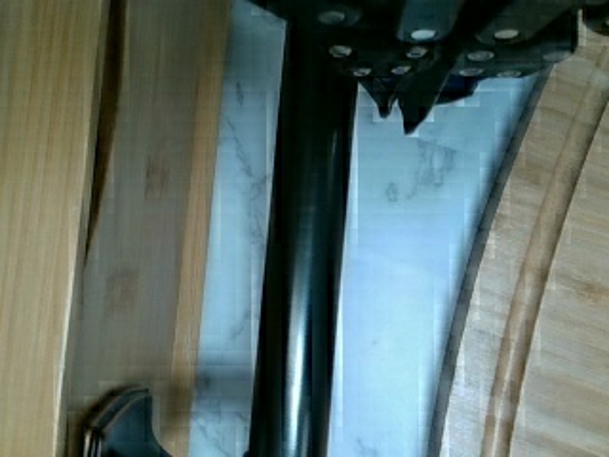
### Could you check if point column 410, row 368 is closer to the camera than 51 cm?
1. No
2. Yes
2

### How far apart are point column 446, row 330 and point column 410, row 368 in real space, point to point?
2.0 cm

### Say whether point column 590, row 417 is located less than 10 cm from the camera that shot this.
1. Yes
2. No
2

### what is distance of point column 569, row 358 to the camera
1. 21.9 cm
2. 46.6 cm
1

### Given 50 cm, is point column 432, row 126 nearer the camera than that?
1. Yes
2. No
1

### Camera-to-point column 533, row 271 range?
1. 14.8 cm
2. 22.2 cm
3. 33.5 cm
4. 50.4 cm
2

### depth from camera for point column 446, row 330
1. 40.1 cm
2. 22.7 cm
2

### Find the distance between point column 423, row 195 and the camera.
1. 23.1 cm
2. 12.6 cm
1

